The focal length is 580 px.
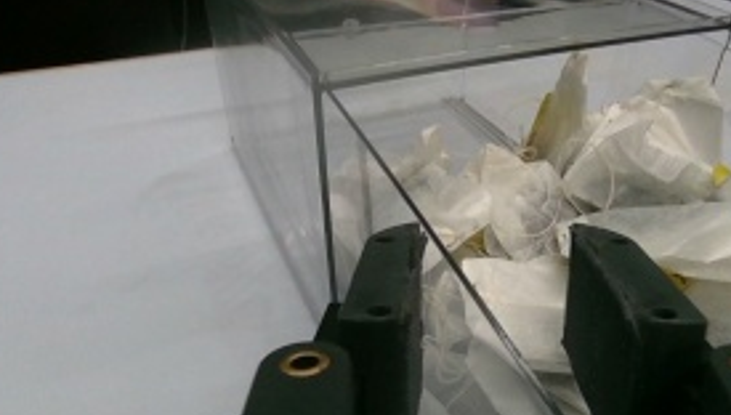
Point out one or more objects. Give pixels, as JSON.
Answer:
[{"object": "clear lid", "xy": [461, 1]}]

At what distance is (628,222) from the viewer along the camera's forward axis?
15.6 centimetres

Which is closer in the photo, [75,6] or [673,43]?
[673,43]

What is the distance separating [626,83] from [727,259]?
84mm

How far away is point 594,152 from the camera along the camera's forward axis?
183mm

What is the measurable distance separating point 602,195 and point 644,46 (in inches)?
2.02

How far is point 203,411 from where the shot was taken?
203 mm

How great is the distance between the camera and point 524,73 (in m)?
0.188

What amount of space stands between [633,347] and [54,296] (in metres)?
0.244

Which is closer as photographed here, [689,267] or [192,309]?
[689,267]

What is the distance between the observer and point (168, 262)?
10.58 inches

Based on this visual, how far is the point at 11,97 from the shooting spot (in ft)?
1.357

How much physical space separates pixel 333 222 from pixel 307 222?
0.031m

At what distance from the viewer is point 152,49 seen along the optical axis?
1702 millimetres

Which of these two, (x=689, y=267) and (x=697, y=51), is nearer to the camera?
(x=689, y=267)

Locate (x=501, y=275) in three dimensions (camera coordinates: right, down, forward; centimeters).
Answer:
(3.6, 1.8, 15.1)

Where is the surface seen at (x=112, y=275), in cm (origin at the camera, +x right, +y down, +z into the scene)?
(-10.7, 3.0, 26.2)

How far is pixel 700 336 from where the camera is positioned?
0.067 m
